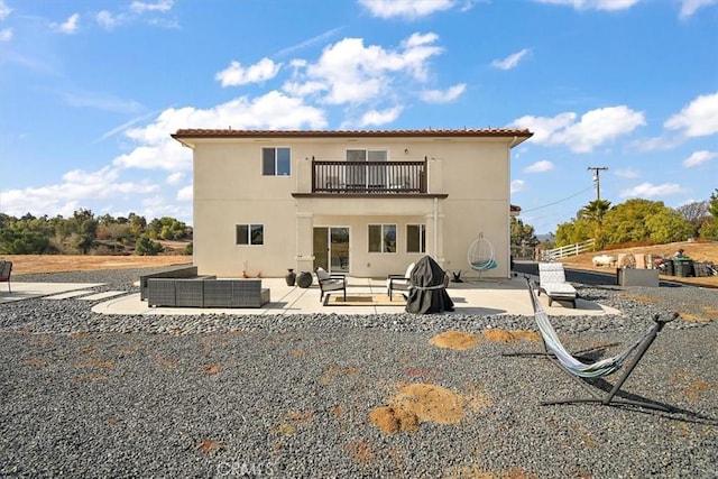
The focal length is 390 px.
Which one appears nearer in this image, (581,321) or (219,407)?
(219,407)

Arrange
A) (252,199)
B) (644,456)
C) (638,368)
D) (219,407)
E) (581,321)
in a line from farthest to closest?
(252,199)
(581,321)
(638,368)
(219,407)
(644,456)

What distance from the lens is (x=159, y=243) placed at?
3838 centimetres

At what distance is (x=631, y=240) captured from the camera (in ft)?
108

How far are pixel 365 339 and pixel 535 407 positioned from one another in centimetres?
311

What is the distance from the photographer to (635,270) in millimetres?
13773

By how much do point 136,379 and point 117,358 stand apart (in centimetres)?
113

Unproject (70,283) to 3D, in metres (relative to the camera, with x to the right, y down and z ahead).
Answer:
(-10.51, 1.59, 14.09)

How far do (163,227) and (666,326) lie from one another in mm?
45075

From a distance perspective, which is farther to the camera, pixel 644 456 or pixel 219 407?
pixel 219 407

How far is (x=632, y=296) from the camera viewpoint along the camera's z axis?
11305 mm

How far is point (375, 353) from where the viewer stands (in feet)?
19.0

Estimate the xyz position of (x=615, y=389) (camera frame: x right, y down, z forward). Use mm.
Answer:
(2537, 1488, 3832)

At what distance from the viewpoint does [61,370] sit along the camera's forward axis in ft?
16.5

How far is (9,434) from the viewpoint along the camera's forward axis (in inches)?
133

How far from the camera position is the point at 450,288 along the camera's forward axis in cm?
1302

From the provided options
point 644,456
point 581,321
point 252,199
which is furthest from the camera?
point 252,199

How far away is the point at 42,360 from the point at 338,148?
474 inches

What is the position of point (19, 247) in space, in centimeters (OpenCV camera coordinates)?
(-2672, 62, 3048)

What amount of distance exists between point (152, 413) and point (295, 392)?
1.43m

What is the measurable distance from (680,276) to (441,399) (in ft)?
65.3

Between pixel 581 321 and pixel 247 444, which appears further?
pixel 581 321

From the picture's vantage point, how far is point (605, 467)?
2977 millimetres
